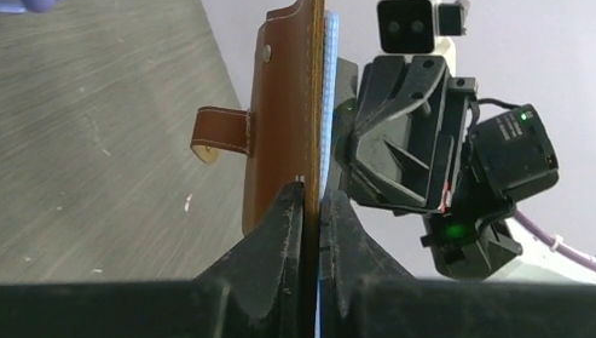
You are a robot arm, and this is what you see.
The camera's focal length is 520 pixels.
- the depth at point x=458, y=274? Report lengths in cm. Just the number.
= 43.7
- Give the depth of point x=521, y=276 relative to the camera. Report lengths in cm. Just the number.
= 46.2
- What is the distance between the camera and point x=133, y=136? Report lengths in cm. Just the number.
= 45.8
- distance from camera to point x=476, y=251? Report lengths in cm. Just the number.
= 42.2
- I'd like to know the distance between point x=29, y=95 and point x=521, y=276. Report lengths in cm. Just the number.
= 41.8
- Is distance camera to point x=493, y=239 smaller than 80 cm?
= Yes.
